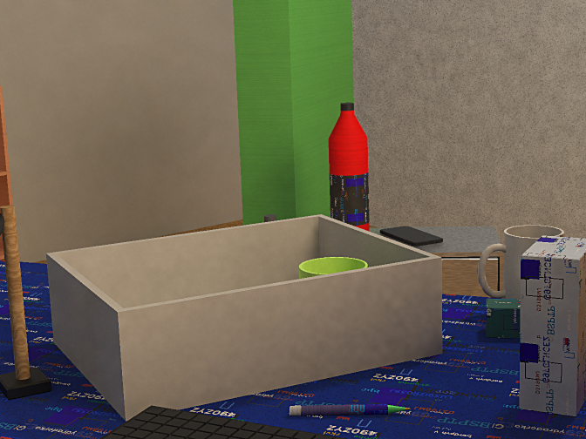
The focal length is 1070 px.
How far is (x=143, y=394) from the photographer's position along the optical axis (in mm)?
1122

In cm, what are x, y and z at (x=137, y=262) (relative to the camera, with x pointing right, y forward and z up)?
(-20.6, 140.4, -5.7)

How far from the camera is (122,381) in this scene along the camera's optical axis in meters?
1.109

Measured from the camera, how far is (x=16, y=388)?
1.186 m

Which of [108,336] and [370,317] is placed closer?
[108,336]

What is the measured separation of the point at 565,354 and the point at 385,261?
1.087ft

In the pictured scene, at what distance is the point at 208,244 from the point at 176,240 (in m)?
0.048

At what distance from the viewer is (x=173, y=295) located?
1436 mm

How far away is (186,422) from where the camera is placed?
1.069m

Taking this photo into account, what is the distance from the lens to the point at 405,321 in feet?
4.132

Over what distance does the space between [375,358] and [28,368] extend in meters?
0.401

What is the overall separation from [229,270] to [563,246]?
51.4 centimetres

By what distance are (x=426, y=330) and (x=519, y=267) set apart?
0.199 m

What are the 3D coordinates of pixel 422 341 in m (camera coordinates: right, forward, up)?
(0.154, 1.275, -0.145)

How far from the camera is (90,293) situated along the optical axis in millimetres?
1182

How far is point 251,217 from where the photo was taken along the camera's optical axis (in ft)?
9.181

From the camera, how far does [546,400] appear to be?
110.4 centimetres

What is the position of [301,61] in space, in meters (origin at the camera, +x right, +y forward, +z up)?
(0.021, 2.733, 0.406)

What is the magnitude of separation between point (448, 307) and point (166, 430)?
1.814 ft
